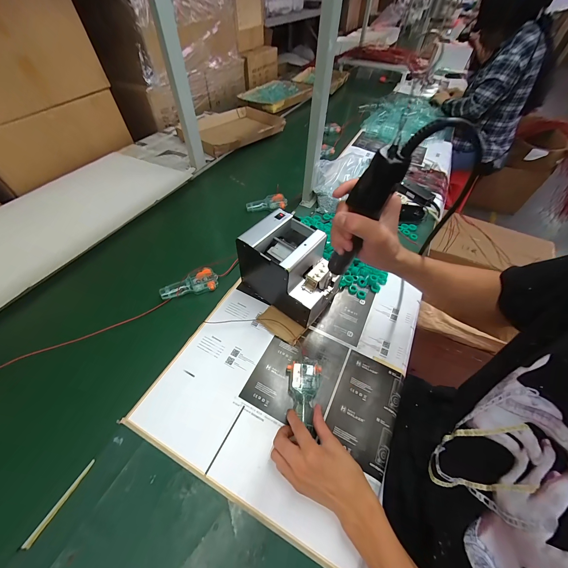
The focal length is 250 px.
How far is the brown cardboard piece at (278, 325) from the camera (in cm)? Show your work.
Edge pixels: (262, 313), (299, 339)
Physical span ≈ 9.5 cm
Apparent span = √((299 - 262)² + (339 - 313)²) = 45 px
Depth = focal length · physical span / apparent span = 250 · 9.5 / 45 = 52.8 cm
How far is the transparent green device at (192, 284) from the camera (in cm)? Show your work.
Edge pixels: (159, 289), (218, 277)
Physical span ≈ 13.8 cm
Apparent span = √((218 - 159)² + (289 - 277)²) = 60 px
Depth = focal length · physical span / apparent span = 250 · 13.8 / 60 = 57.5 cm
